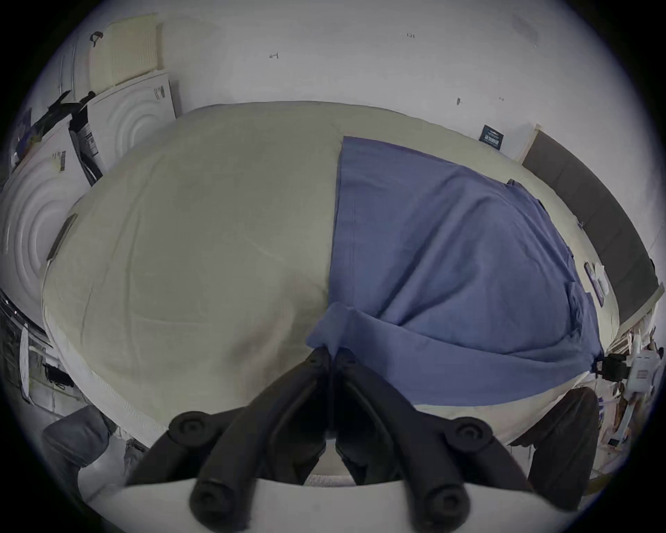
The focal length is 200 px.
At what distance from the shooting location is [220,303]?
149 mm

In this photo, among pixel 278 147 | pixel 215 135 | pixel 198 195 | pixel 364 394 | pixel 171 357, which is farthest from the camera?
pixel 215 135

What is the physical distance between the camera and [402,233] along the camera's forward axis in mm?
210

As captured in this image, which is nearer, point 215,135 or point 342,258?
point 342,258

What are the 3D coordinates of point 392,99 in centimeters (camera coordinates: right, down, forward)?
(30.0, -85.4, 73.1)

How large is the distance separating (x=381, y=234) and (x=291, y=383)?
17.1cm

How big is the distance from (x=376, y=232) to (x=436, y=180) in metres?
0.182

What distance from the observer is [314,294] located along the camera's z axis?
162 mm

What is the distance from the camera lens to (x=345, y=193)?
0.238 m

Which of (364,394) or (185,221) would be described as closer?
(364,394)

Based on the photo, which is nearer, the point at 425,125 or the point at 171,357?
the point at 171,357

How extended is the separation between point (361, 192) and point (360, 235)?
0.075 meters

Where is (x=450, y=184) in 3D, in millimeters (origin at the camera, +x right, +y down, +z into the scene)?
(200, -142, 279)

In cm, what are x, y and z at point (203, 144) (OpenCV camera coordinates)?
(-30.3, -28.8, 33.5)

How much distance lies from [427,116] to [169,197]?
3.842 feet

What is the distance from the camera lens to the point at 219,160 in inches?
11.08

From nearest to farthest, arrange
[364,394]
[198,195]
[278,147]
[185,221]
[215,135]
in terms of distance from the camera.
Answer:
[364,394] → [185,221] → [198,195] → [278,147] → [215,135]

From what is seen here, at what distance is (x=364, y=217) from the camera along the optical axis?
0.217 meters

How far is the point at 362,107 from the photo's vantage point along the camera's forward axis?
703 mm

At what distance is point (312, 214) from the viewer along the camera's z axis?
213 millimetres

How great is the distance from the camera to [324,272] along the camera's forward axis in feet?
0.570

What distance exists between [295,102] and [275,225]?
2.878ft

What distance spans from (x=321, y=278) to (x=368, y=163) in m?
0.221
